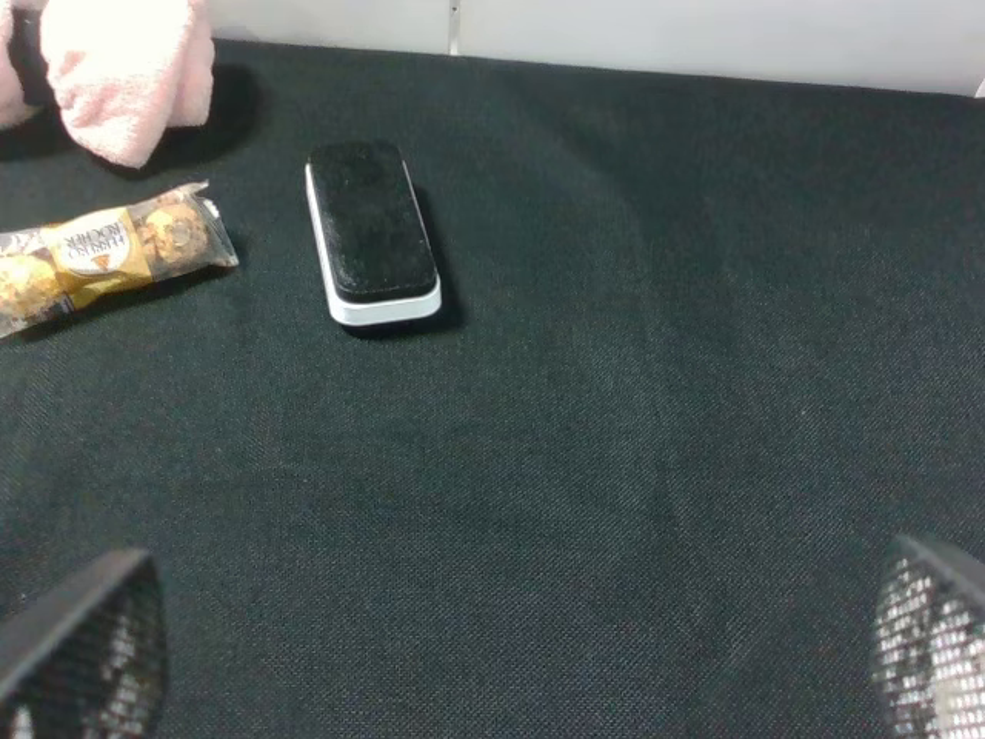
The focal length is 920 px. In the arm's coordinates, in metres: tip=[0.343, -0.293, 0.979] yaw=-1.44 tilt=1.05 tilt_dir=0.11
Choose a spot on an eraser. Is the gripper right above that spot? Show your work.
Eraser: at (371, 231)
Where the gripper would land: below the image
Offset right in the image ≈ -0.058 m
Offset up in the image ≈ 0.320 m
Image right, in the arm's axes = (cos(yaw), sin(yaw)) = (cos(-1.44), sin(-1.44)) = (0.130, -0.991)
Image up, in the arm's axes = (-sin(yaw), cos(yaw)) = (0.991, 0.130)
Move = offset right * image right + offset up * image up = -0.058 * (0.130, -0.991) + 0.320 * (0.991, 0.130) = (0.310, 0.099) m
Target = tip + move = (0.343, -0.293) + (0.310, 0.099) = (0.653, -0.194) m
Distance to move = sqrt(0.310^2 + 0.099^2) = 0.325 m
Lined up (within 0.02 m)? 0.325 >= 0.02, so no
